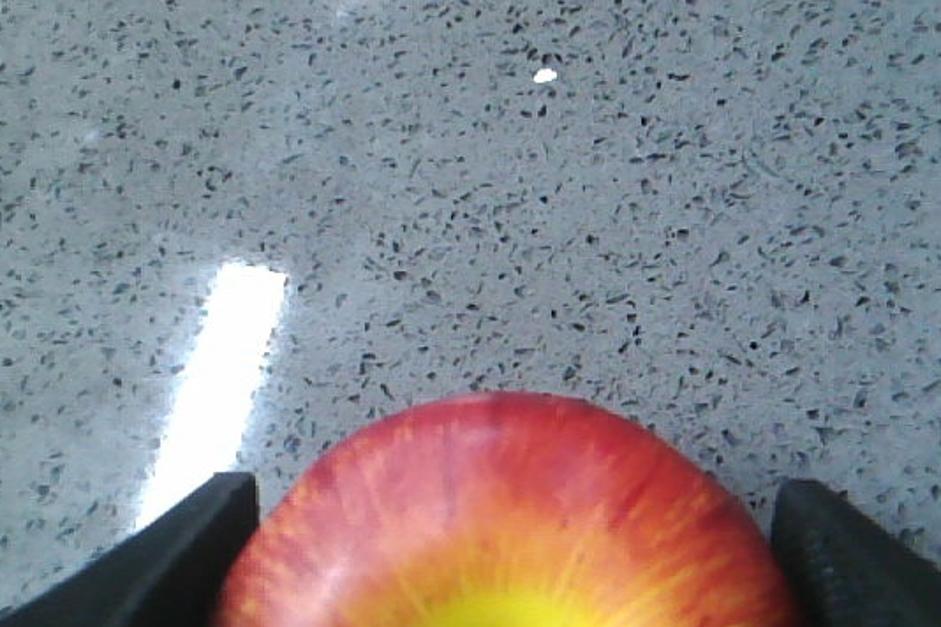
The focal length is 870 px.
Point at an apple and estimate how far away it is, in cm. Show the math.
Location: (501, 583)
Endpoints: (224, 582), (785, 582)
Span in the image = 785 - 224 = 561 px
Actual span: about 6.1 cm
Depth = focal length * actual span / span in the image = 870 * 6.1 / 561 = 9.5 cm
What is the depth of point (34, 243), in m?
0.18
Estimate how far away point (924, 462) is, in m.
0.15
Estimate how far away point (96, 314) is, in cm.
17.5
